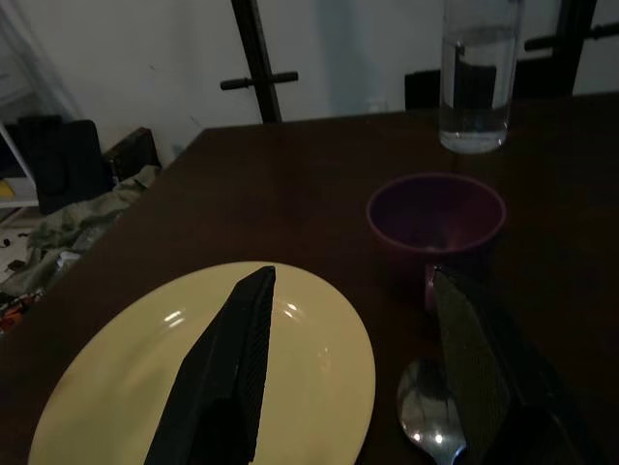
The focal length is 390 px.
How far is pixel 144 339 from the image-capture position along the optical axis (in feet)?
0.941

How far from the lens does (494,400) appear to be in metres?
0.070

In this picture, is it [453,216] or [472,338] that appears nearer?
[472,338]

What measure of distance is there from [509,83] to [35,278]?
1.020 m

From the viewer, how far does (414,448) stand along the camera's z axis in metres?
0.200

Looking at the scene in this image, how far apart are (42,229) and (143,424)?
98.7 cm

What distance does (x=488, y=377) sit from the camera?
73 millimetres

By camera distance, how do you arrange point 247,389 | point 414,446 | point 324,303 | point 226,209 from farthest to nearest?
point 226,209 → point 324,303 → point 414,446 → point 247,389

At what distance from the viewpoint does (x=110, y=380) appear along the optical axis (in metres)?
0.264

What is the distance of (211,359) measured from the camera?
7.1cm

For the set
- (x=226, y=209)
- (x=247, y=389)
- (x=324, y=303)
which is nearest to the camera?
(x=247, y=389)

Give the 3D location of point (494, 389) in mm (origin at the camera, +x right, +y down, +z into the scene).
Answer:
(34, 29, 70)

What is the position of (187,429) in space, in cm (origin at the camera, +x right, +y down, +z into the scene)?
(-1.9, 3.1, 6.0)

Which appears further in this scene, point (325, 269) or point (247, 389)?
point (325, 269)

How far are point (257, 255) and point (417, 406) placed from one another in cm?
19.8

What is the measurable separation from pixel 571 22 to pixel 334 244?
1.088 metres

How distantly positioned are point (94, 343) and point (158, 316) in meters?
0.046

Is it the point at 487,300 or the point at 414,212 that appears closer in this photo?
the point at 487,300

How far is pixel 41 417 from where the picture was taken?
0.242m

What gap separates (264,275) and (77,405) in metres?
0.229

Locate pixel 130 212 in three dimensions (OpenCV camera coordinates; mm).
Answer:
(-222, -21, 475)

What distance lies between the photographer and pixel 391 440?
20.6 cm

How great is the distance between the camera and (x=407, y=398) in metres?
0.218
